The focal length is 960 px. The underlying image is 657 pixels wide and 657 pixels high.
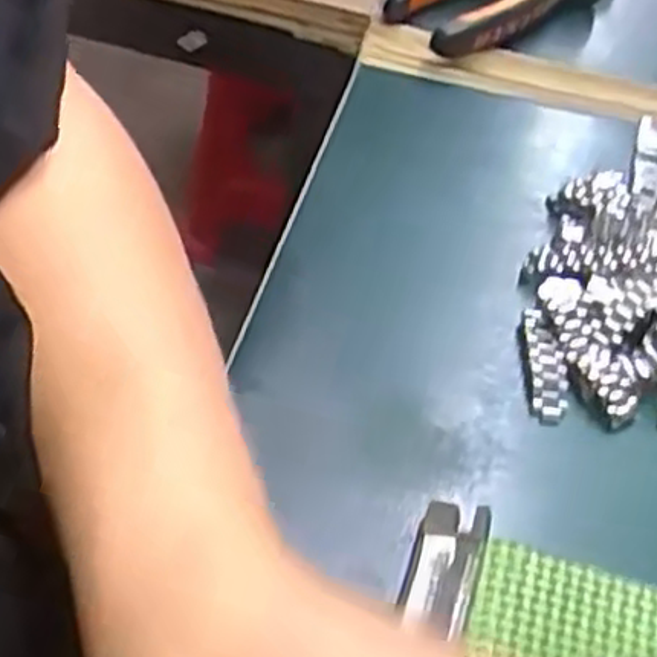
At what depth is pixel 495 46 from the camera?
495 mm

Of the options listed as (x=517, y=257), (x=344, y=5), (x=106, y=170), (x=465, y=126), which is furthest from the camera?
(x=344, y=5)

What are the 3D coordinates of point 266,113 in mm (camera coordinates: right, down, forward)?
(-36, -122, 567)

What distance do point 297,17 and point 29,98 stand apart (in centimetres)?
32.2

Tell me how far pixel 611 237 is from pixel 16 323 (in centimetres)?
24.7

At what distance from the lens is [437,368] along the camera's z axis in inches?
13.94

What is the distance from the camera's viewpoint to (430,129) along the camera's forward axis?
45.2 centimetres

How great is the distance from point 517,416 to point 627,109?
19.8cm

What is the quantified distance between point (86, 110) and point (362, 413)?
137mm

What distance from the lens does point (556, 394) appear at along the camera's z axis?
0.35 meters

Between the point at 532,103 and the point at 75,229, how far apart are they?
28.6cm

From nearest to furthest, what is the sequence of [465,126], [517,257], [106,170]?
[106,170], [517,257], [465,126]

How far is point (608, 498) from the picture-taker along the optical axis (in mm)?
334

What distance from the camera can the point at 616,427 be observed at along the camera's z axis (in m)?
0.35

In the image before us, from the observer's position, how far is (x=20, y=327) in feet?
0.73

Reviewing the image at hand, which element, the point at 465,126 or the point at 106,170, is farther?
the point at 465,126

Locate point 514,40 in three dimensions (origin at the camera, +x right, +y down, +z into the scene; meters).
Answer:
(0.091, -0.141, 0.498)

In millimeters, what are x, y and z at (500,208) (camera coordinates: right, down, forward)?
(72, -49, 417)

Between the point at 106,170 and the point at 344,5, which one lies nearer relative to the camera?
the point at 106,170

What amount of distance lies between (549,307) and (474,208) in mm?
70

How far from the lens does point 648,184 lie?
43.6 cm

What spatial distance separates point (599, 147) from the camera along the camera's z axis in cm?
44.2
